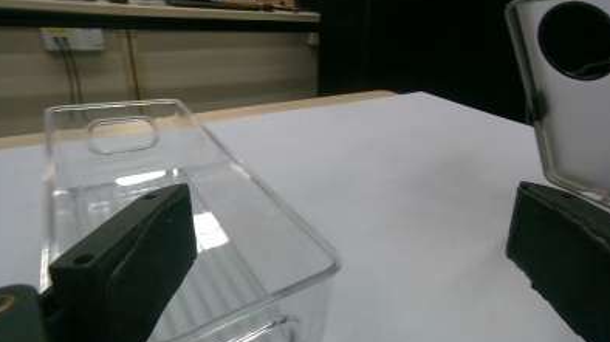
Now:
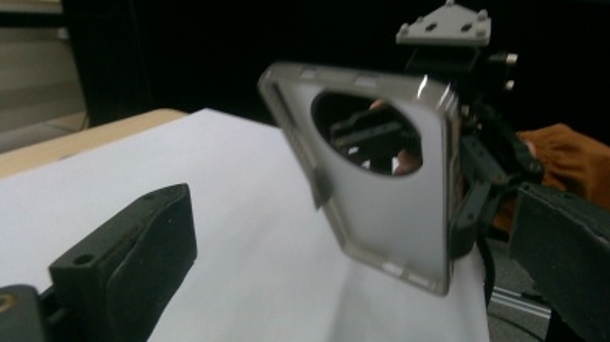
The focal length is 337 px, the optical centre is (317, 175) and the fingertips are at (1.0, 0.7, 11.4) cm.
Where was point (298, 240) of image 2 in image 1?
[497, 182]
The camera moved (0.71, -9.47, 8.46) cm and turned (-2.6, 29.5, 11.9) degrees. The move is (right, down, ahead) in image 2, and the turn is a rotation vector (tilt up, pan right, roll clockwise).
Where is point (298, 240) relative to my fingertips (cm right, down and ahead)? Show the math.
Same point in image 1: (497, 182)
Lens distortion: small
Corrected for the turn = (497, 182) rotated by (2.6, -29.5, -11.9) degrees = (306, 151)
Parallax in y = 151 − 240 = -89 px
Pixels from centre = 151 − 175 = -24 px
Depth = (focal length × move down − pixels from centre × move ahead) / parallax = (337 × (-9.47) − (-24) × 8.46) / (-89) = (-3191.39 − (-203.04)) / (-89) = -2988.35 / (-89) = 33.6 cm
Right of the camera ≈ -2.0 cm
Down from the camera ≈ 6.6 cm
Offset = (right, down, depth) − fingertips = (-2.0, 6.6, 33.6) − (1.0, 0.7, 11.4) = (-3.0, 5.9, 22.2) cm
Between the fingers? no
